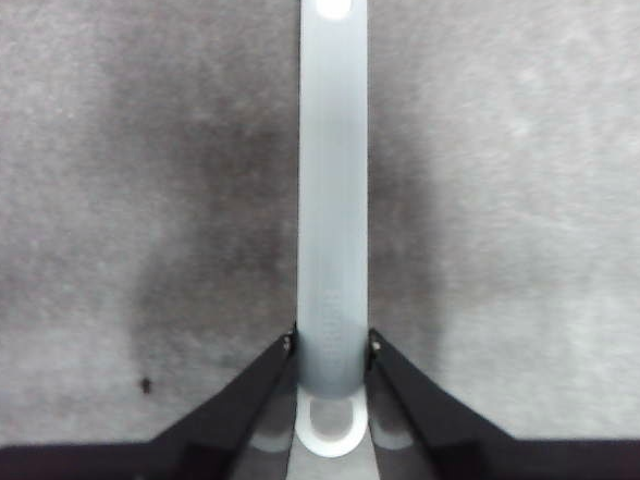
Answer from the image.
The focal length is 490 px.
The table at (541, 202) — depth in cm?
About 18.1 cm.
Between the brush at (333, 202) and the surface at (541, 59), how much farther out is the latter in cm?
About 7.5 cm.
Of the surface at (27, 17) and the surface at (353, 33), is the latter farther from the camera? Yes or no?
No.
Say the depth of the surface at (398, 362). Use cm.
About 10.9 cm.
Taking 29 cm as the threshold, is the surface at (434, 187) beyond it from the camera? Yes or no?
No.
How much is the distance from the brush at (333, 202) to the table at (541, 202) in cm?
About 9.9 cm.
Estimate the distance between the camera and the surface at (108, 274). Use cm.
About 14.5 cm.
